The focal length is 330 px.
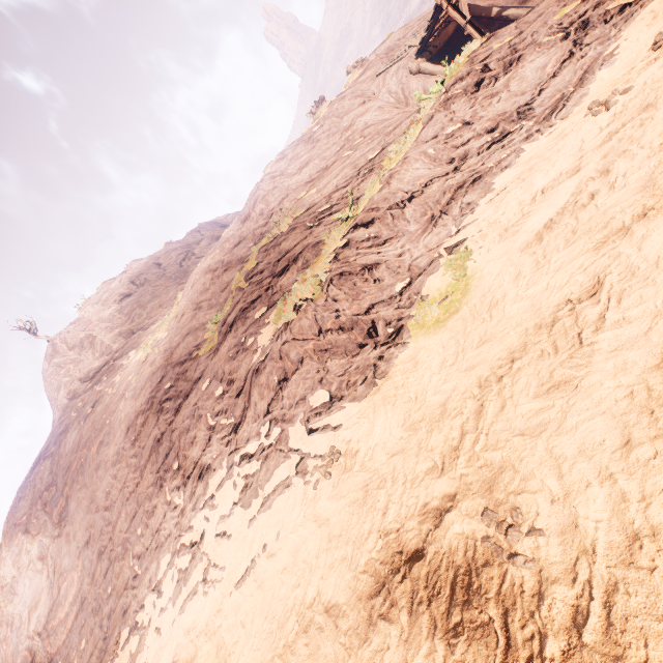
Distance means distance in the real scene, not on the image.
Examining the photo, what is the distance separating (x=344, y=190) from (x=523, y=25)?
581cm

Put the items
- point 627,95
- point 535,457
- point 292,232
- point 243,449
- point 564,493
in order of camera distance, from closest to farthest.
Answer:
point 564,493 < point 535,457 < point 627,95 < point 243,449 < point 292,232

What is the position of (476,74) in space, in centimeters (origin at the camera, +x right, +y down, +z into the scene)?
(338, -602, 775)

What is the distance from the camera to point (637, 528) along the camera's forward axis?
1494 millimetres

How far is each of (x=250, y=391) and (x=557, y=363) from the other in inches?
265

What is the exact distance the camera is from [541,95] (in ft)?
21.4

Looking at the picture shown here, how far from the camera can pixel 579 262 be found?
10.4 feet

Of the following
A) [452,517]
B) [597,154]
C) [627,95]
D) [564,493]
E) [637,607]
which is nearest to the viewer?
[637,607]

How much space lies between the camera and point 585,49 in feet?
20.6

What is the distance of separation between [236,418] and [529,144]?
847 cm

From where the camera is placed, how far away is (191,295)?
15727 mm

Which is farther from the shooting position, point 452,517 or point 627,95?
point 627,95

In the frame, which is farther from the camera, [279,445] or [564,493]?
[279,445]

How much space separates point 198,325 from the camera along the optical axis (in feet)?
46.5

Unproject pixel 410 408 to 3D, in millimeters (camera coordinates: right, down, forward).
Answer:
(1039, 1012, 4348)

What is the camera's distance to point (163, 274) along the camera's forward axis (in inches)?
1329

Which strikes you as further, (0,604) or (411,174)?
(0,604)

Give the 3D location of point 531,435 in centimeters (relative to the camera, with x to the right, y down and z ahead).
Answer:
(143, 74, 237)

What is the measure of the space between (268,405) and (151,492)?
7.40 m

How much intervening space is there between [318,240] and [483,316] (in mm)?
6723

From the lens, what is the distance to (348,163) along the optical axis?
12.4 meters

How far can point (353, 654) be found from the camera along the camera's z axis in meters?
2.51

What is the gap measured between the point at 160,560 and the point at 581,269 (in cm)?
1127
